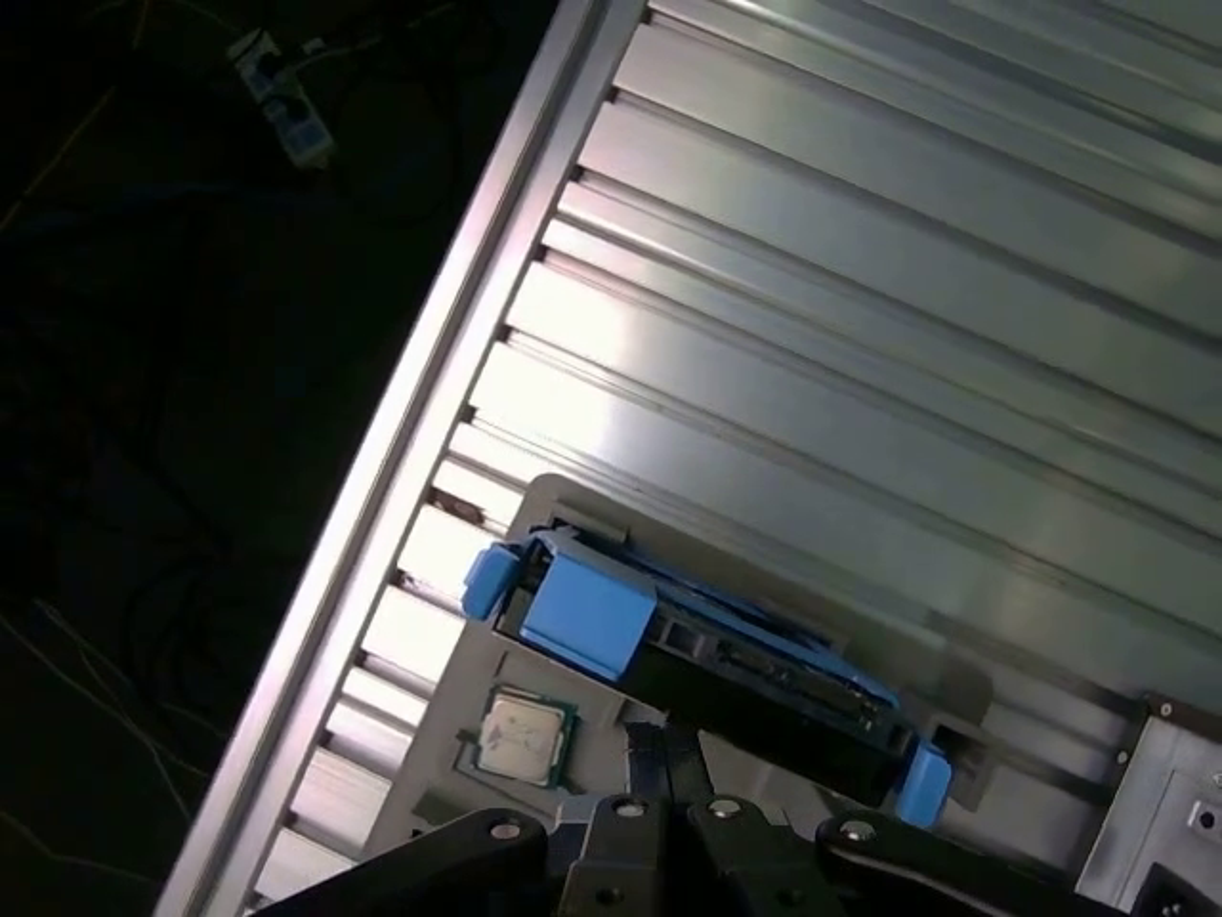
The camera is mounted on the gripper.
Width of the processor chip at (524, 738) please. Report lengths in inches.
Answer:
roughly 1.5 inches
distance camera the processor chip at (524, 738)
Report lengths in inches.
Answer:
12.3 inches, roughly.
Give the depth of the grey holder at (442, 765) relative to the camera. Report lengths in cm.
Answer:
Depth: 32.0 centimeters.
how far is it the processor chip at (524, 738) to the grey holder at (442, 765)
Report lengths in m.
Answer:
0.040 meters or so.
